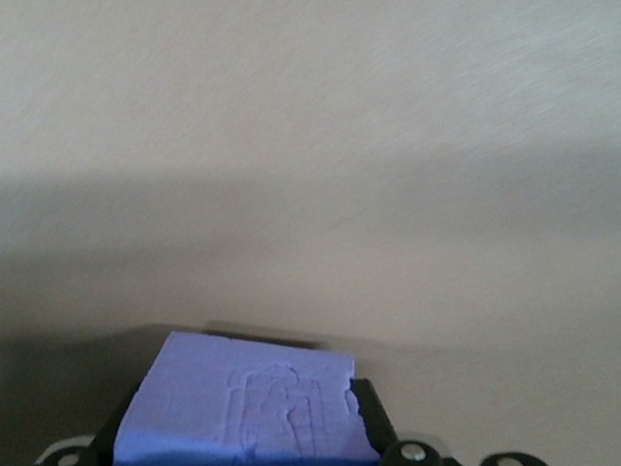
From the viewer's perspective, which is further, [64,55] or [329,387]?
[64,55]

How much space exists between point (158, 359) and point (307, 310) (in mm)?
59

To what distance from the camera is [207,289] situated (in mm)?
182

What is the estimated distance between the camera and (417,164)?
0.180 m

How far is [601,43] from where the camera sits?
176 millimetres

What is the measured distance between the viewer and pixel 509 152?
0.181 m

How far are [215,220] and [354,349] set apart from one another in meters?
0.068

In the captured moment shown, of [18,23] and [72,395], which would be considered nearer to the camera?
[18,23]

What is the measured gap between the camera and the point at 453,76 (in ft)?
0.576

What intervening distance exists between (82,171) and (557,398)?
7.49 inches

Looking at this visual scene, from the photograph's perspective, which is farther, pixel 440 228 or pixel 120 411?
pixel 440 228

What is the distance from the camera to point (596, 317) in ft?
0.632

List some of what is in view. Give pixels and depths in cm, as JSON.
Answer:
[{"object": "bluish-purple block", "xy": [246, 401], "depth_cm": 13.2}]

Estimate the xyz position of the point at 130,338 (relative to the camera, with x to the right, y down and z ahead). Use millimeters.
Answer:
(-64, 38, 183)

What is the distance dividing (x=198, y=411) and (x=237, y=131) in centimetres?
9.2

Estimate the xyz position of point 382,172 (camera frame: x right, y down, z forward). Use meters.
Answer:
(0.025, -0.021, 0.180)

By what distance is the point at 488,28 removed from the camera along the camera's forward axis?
0.569 feet

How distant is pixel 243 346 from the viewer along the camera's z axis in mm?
163
